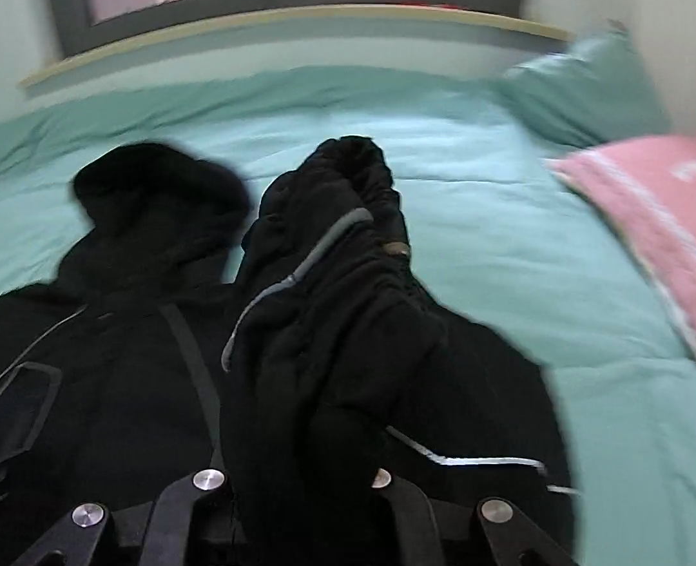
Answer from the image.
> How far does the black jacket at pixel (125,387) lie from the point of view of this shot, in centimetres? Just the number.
28.9
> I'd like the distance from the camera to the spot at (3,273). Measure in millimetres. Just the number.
418
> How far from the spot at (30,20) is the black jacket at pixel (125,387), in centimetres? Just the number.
107.2
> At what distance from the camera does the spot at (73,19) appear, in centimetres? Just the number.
70.4
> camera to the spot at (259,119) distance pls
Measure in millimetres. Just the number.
731
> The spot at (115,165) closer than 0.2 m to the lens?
No
